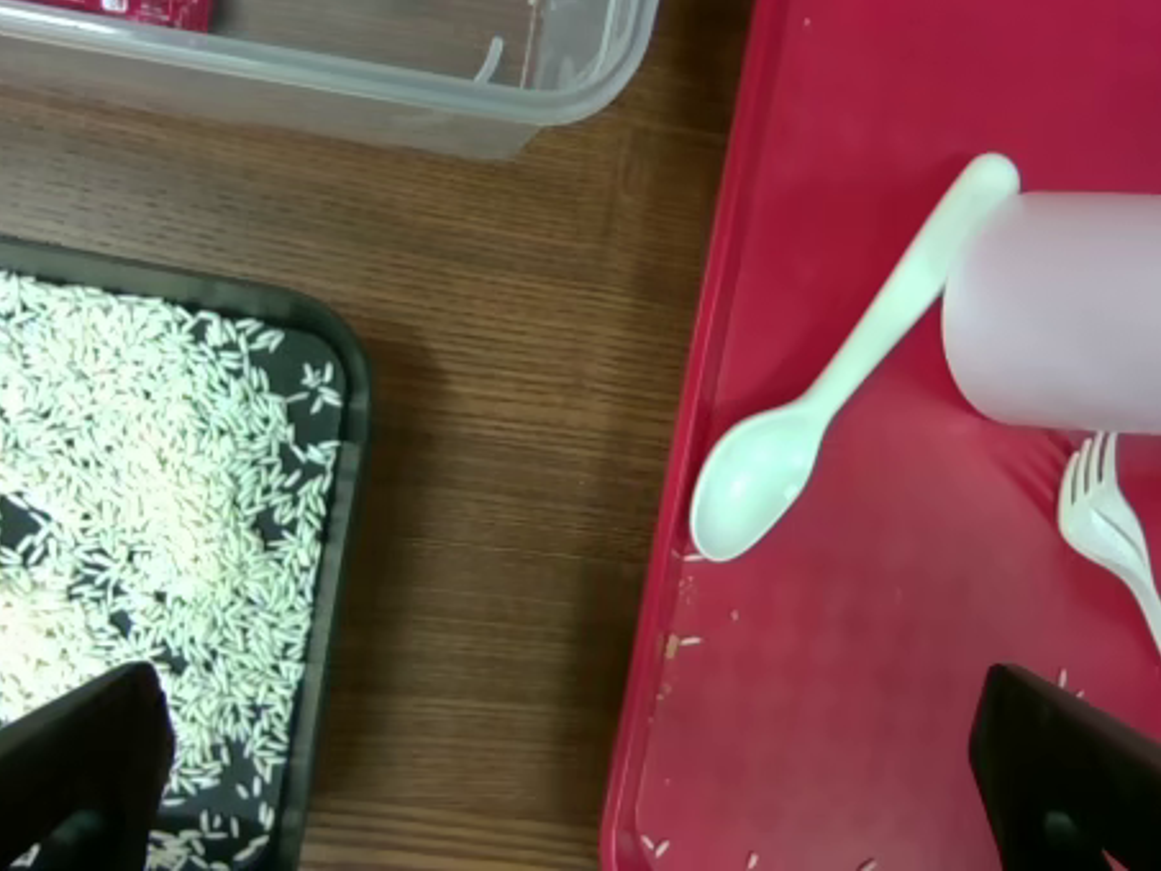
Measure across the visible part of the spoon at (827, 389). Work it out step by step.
Actual size ≈ 15.6 cm
Endpoints: (695, 541), (1016, 174)
Apparent size = √((1016 − 695)² + (541 − 174)²) = 488 px
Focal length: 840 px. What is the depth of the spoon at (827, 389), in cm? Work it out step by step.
Depth = focal length × actual size / apparent size = 840 × 15.6 / 488 = 26.9 cm
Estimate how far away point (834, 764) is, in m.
0.284
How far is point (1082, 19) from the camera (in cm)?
27.4
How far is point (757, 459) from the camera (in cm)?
26.0
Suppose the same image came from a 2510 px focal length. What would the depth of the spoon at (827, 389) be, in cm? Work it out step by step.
Depth = focal length × actual size / apparent size = 2510 × 15.6 / 488 = 80.2 cm
